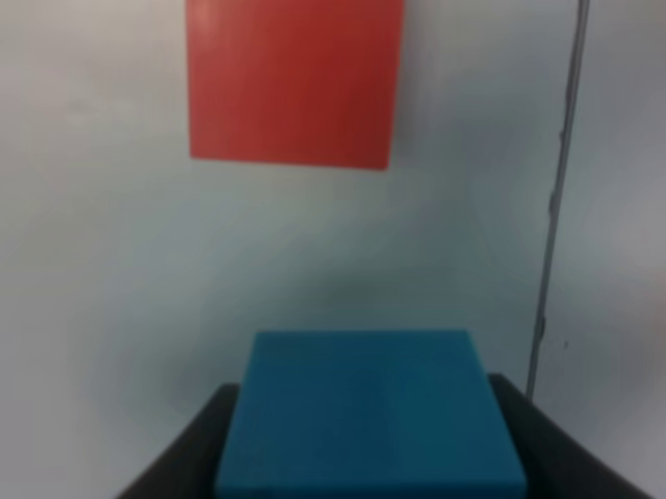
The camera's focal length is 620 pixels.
the spot at pixel 69,136 distance from viewpoint	16.0 cm
camera depth of the spot at pixel 125,98	15.9 cm
depth to the spot at pixel 122,181	16.5 cm
